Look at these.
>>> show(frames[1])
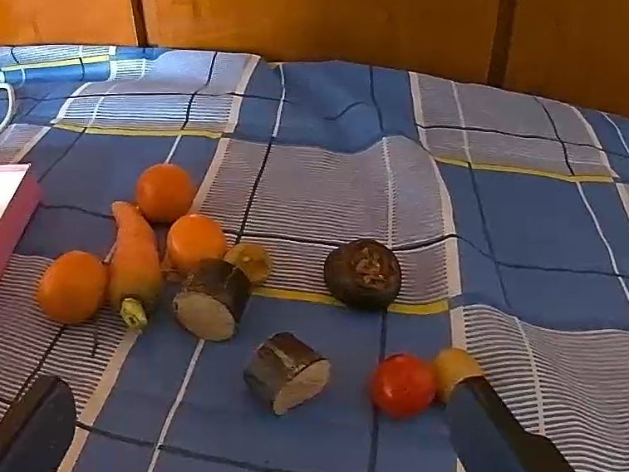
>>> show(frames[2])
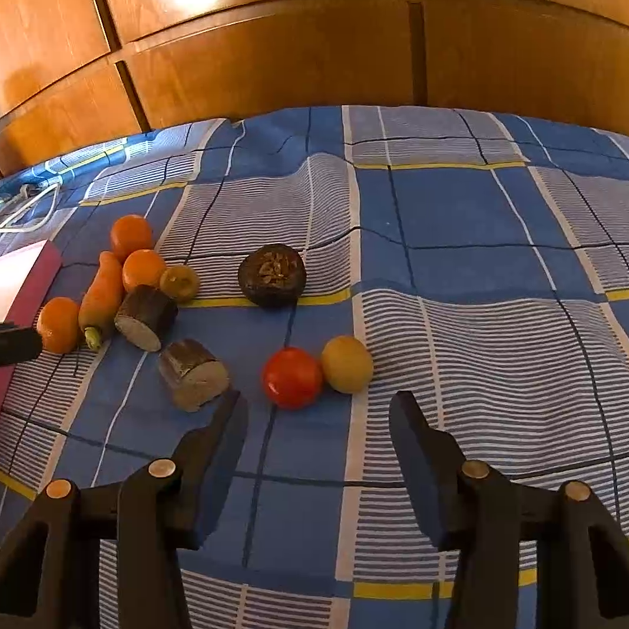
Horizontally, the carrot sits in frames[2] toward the left.
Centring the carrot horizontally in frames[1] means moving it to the right.
